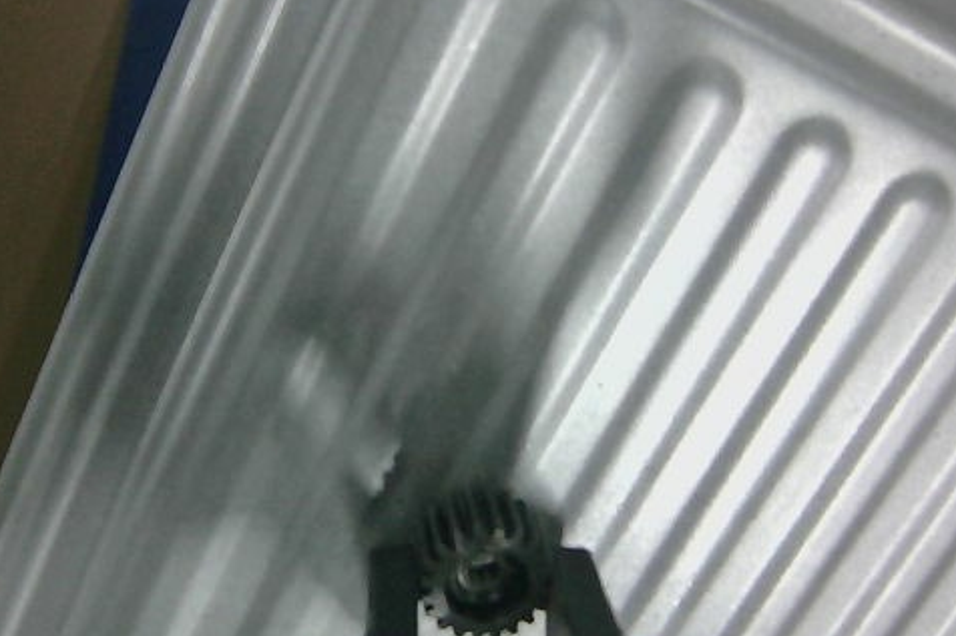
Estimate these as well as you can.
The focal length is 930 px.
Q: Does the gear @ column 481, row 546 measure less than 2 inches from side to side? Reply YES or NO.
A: YES.
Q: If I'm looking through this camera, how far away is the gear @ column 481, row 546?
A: 14.5 centimetres.
